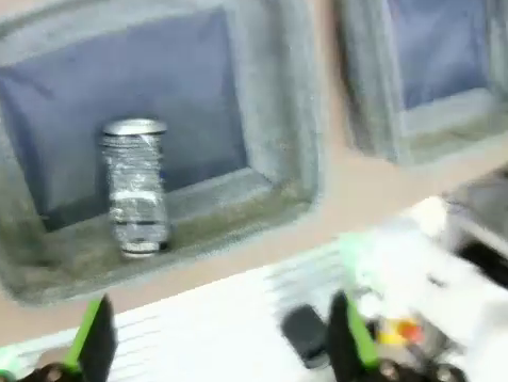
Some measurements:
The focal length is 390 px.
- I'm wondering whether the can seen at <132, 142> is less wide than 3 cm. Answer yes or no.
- no
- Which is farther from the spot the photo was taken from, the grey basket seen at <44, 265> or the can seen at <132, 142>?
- It's the grey basket.
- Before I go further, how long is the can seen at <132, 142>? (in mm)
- Looks like 118 mm.
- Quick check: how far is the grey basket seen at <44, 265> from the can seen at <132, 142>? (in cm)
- Roughly 15 cm in a straight line.
